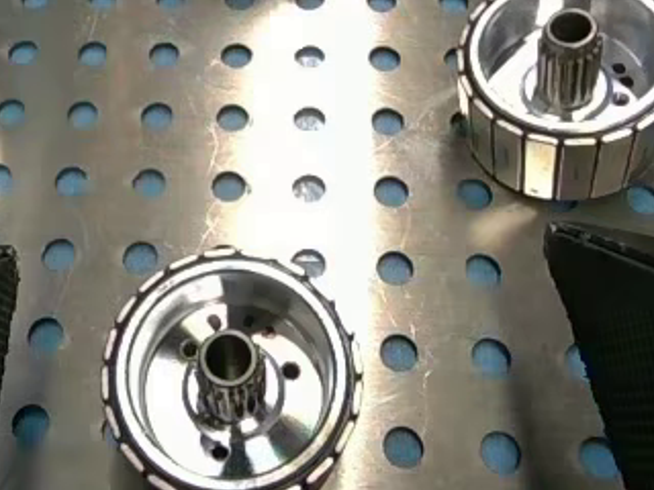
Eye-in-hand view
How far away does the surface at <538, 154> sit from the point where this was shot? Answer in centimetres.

Roughly 14.6 cm.

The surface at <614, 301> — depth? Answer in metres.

Roughly 0.099 m.

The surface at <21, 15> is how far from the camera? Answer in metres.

Roughly 0.172 m.

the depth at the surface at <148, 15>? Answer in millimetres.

Roughly 174 mm.

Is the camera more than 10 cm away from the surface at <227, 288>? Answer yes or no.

Yes.

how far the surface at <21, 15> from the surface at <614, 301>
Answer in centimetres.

Roughly 13.8 cm.

